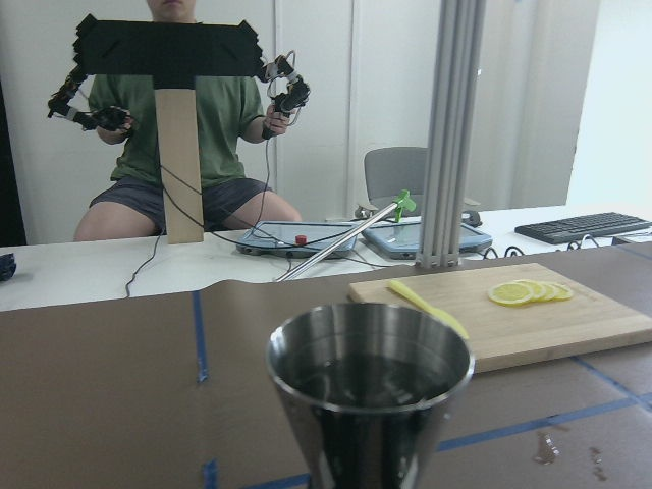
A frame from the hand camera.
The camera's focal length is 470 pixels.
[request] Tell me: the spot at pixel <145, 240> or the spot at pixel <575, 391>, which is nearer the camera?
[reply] The spot at pixel <575, 391>
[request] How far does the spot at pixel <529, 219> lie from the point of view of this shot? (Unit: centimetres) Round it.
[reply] Approximately 154cm
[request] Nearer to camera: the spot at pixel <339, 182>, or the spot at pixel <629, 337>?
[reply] The spot at pixel <629, 337>
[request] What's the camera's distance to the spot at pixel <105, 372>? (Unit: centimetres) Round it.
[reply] Approximately 50cm
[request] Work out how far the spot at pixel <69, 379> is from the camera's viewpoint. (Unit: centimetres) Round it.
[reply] Approximately 48cm
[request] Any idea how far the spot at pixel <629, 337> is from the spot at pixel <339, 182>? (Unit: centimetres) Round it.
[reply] Approximately 230cm
